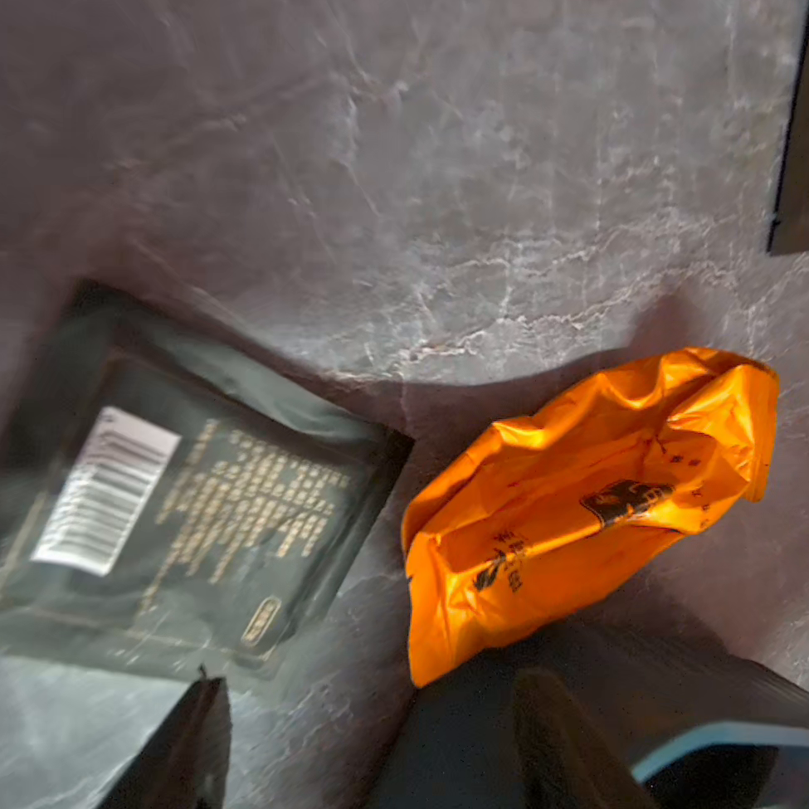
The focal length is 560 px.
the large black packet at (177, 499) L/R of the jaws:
left
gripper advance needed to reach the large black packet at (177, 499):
4.4 cm
